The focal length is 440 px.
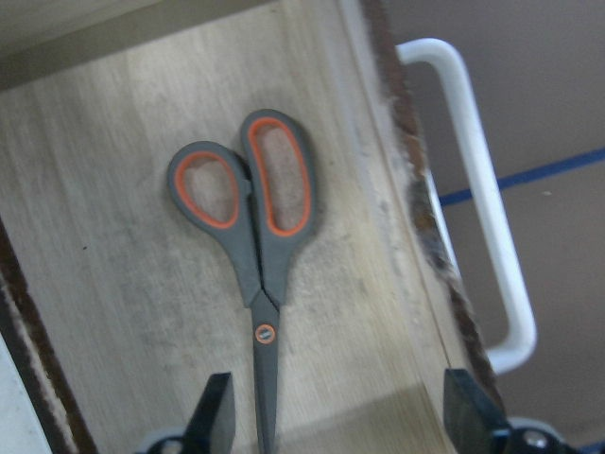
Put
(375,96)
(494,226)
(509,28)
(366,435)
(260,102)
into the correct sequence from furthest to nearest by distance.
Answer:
(509,28) > (366,435) > (260,102) > (494,226) > (375,96)

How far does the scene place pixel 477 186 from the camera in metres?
0.208

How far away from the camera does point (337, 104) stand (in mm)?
228

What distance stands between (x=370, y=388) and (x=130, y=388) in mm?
136

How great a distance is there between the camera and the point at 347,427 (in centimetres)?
25.3

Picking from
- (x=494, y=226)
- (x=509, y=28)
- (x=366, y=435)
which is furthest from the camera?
(x=509, y=28)

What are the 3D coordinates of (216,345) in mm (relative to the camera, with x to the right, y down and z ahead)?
(-49, 66, 247)

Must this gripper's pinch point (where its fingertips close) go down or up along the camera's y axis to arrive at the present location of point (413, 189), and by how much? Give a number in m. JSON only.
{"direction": "up", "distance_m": 0.074}

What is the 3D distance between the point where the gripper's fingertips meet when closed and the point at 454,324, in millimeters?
60

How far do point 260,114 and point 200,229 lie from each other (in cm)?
6.9

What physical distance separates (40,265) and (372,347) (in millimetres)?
192

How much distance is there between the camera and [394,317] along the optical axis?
0.247 metres

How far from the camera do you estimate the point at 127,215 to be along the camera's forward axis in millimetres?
240

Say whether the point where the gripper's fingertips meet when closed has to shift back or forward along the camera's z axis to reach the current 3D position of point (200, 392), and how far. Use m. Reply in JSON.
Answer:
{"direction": "back", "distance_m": 0.025}

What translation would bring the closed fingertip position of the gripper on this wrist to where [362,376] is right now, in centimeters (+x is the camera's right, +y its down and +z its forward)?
(2.1, 2.7, 9.0)

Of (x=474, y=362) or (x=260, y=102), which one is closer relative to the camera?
(x=474, y=362)

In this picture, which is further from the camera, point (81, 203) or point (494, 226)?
point (81, 203)

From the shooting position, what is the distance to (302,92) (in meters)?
0.231

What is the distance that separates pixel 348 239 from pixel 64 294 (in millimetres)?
162

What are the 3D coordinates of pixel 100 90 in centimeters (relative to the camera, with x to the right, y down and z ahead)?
(-10.8, -7.4, 23.3)

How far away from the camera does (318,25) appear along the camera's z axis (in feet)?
0.691

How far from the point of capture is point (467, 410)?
5.40 inches

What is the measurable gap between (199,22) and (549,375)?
14.58 inches

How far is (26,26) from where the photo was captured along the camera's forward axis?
0.719 feet

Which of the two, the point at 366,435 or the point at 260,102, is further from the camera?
the point at 366,435

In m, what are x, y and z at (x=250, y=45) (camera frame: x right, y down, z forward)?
(-0.027, -0.095, 0.229)

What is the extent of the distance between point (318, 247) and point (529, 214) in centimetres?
20.3
